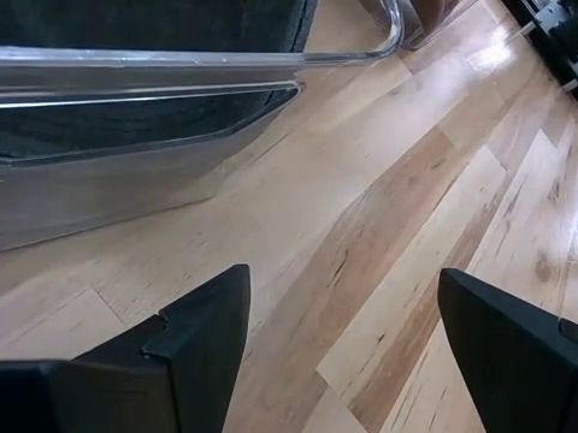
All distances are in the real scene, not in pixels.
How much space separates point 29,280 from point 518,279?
29.7 centimetres

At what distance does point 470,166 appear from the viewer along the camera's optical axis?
31.0 cm

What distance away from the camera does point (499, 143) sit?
353 mm

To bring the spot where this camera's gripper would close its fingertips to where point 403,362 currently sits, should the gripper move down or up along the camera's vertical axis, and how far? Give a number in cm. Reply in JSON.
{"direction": "down", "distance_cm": 5.6}

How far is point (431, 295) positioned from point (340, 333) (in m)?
0.074

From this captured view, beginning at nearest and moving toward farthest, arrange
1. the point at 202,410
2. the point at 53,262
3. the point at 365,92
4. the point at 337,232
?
the point at 202,410, the point at 53,262, the point at 337,232, the point at 365,92

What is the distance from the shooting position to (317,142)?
0.763 ft

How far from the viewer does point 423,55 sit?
0.345 meters

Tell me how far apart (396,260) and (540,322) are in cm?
15.8

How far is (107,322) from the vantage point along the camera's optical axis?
0.141 meters

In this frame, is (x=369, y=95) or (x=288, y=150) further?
(x=369, y=95)

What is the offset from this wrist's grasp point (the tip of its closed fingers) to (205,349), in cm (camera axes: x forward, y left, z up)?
(-3.5, 3.4, -0.4)

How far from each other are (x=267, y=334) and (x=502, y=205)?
244mm

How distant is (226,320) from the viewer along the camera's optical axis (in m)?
0.084

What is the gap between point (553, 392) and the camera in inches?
2.36

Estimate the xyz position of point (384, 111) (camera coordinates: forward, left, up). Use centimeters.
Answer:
(28.1, -7.0, 7.7)

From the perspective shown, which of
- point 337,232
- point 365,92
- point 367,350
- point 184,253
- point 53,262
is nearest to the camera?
point 53,262

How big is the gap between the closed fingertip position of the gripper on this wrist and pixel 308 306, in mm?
80

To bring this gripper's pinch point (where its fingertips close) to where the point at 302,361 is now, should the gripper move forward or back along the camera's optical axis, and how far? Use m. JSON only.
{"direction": "forward", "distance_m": 0.063}

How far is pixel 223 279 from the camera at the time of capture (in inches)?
3.74

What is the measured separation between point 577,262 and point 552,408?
0.355m

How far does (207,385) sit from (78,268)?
9.2 centimetres

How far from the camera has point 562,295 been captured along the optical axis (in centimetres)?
30.3

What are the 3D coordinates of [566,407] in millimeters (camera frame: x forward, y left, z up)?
(57, -44, -30)

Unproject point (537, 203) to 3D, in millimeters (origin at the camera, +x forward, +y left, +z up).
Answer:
(345, -232, 12)

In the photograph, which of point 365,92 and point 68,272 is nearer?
point 68,272

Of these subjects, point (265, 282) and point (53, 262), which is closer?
point (53, 262)
